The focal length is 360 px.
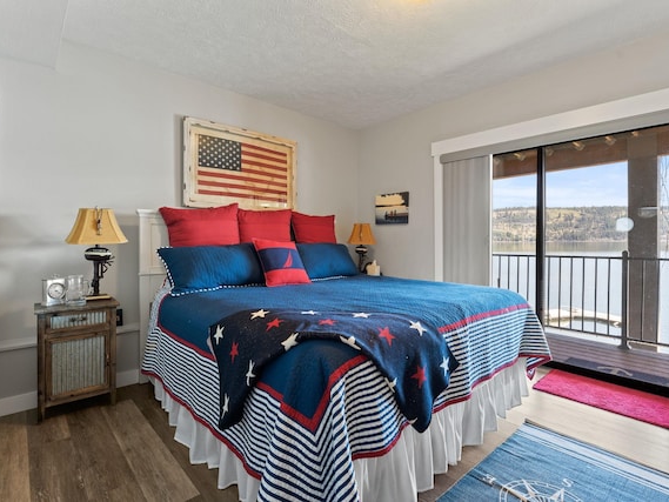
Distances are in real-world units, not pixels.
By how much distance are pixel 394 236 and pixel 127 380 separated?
9.60 ft

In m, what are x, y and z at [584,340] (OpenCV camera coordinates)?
(2.49, 0.89, 3.59)

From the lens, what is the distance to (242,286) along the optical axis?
2559 mm

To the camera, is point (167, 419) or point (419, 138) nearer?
point (167, 419)

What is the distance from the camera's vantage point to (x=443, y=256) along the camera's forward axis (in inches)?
148

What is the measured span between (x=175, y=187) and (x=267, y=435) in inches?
96.3

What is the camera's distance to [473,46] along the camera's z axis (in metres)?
2.62

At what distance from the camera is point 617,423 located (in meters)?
2.17

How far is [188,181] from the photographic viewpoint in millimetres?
3070

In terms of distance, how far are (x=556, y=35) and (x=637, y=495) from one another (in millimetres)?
2719

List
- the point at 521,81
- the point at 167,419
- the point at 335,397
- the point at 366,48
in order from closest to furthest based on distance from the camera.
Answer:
the point at 335,397
the point at 167,419
the point at 366,48
the point at 521,81

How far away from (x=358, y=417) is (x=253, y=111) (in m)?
3.14

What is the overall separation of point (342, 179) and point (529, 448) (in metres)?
3.30

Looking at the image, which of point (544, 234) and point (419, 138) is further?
point (419, 138)

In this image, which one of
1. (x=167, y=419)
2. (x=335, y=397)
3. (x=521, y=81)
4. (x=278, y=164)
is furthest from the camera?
(x=278, y=164)

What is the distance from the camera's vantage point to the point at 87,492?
1.53m

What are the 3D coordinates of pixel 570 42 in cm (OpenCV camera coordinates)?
(169, -149, 259)

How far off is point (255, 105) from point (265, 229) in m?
1.31

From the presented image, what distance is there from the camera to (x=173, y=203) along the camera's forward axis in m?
3.03

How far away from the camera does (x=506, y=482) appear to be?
161 cm

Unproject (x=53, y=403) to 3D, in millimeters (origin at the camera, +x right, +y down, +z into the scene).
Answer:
(-1680, 914, 2142)

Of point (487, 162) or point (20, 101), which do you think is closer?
point (20, 101)

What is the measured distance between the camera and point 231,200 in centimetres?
335
